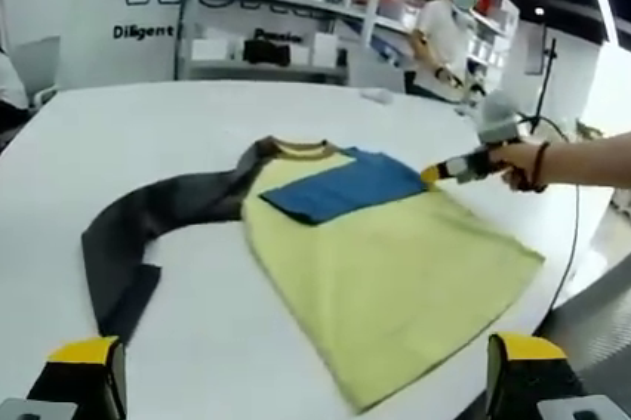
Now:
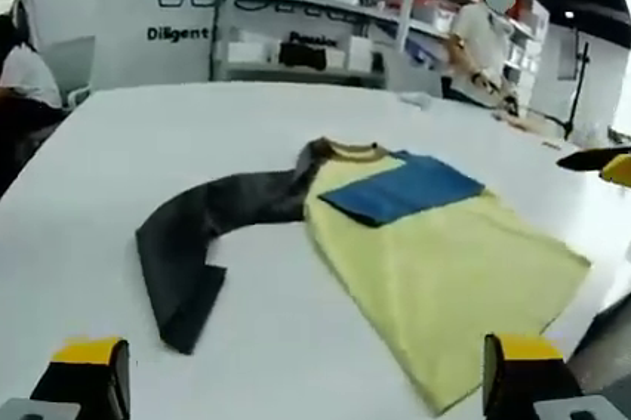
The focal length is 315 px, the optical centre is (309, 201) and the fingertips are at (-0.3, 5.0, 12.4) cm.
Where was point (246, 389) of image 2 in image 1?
[174, 384]
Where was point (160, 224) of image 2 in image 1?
[103, 226]
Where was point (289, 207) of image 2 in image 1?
[228, 207]
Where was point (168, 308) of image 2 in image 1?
[106, 309]
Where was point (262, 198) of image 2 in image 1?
[202, 199]
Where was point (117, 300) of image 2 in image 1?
[65, 302]
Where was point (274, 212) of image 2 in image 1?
[213, 212]
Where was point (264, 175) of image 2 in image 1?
[206, 175]
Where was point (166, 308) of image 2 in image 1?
[104, 308]
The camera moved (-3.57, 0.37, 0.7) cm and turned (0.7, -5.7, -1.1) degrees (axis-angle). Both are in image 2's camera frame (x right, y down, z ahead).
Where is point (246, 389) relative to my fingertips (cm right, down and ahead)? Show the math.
In image 1: (174, 384)
Lens distortion: too large to triangulate
Estimated depth ≈ 17.3 cm
Right of the camera ≈ -4.0 cm
Down from the camera ≈ 12.1 cm
From the fingertips = (right, down, depth) - fingertips = (-4.0, 12.1, 17.3) - (-0.3, 5.0, 12.4) = (-3.7, 7.1, 4.9) cm
Between the fingers? no
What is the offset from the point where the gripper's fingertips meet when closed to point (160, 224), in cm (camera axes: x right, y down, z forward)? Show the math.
In image 1: (103, 226)
Lens distortion: too large to triangulate
Estimated depth ≈ 27.3 cm
Right of the camera ≈ -14.0 cm
Down from the camera ≈ 2.2 cm
From the fingertips = (right, down, depth) - fingertips = (-14.0, 2.2, 27.3) - (-0.3, 5.0, 12.4) = (-13.7, -2.8, 14.9) cm
Between the fingers? no
